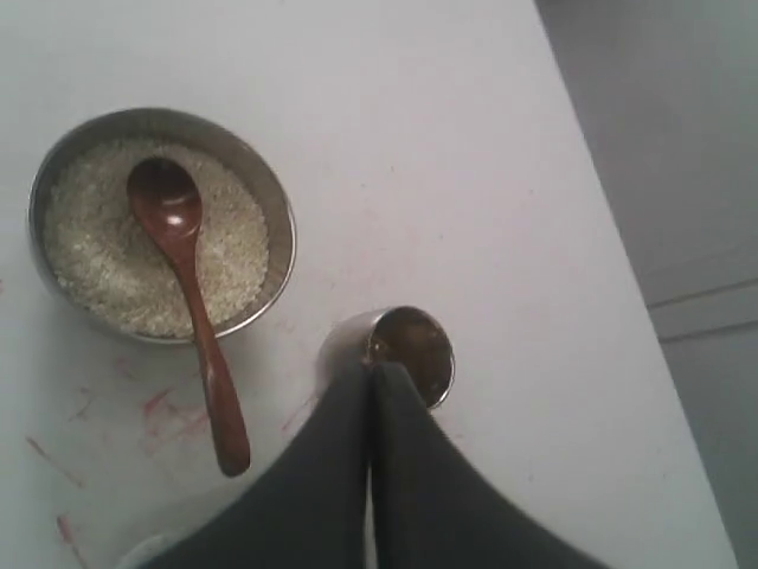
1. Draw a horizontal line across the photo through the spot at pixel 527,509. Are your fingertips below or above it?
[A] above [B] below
[A] above
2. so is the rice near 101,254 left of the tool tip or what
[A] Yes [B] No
[A] Yes
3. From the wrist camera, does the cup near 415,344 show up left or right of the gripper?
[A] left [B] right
[B] right
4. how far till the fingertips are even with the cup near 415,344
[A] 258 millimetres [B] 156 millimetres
[A] 258 millimetres
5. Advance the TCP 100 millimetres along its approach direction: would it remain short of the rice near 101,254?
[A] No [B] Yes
[B] Yes
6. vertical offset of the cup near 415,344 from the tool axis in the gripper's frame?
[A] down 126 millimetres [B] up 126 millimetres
[A] down 126 millimetres
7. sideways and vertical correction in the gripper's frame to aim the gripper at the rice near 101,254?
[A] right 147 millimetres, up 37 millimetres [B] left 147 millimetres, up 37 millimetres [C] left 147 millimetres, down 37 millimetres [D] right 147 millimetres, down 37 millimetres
[C] left 147 millimetres, down 37 millimetres
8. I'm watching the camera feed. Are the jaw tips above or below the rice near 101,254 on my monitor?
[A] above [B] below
[B] below
